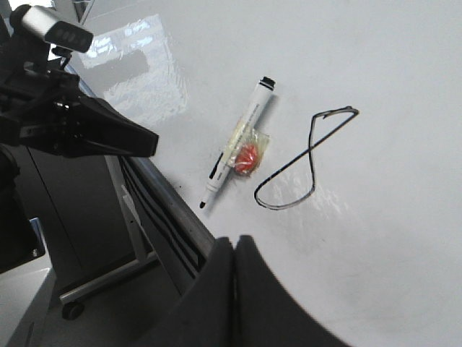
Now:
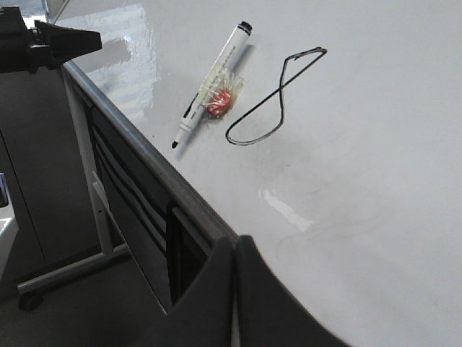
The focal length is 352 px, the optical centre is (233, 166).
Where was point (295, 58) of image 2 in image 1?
[324, 117]
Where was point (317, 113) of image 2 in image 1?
[352, 184]
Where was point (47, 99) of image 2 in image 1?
hidden
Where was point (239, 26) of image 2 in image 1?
[261, 82]
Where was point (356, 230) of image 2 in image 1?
[402, 326]
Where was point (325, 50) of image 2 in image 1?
[356, 111]
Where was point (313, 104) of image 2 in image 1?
[346, 172]
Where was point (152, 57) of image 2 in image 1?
[173, 97]
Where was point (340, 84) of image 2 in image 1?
[375, 152]
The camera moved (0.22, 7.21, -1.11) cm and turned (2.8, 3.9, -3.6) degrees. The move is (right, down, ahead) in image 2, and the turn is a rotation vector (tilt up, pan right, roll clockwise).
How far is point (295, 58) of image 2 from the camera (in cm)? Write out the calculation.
In image 1: (324, 117)
Lens distortion: small
Without the rotation = (324, 117) rotated by (-2.8, -3.9, 3.6) degrees = (301, 140)
Shift in y = 140 - 58 = 82 px
Pixels from centre = 140 - 166 = -26 px
Depth = (focal length · move down - pixels from centre · move ahead) / shift = (352 · 7.21 - (-26) · (-1.11)) / 82 = (2537.92 - 28.86) / 82 = 2509.06 / 82 = 30.6 cm
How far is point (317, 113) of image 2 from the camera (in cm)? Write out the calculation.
In image 1: (352, 184)
Lens distortion: small
Without the rotation = (352, 184) rotated by (-2.8, -3.9, 3.6) degrees = (324, 207)
Shift in y = 207 - 113 = 94 px
Pixels from centre = 207 - 166 = 41 px
Depth = (focal length · move down - pixels from centre · move ahead) / shift = (352 · 7.21 - 41 · (-1.11)) / 94 = (2537.92 - (-45.51)) / 94 = 2583.43 / 94 = 27.5 cm
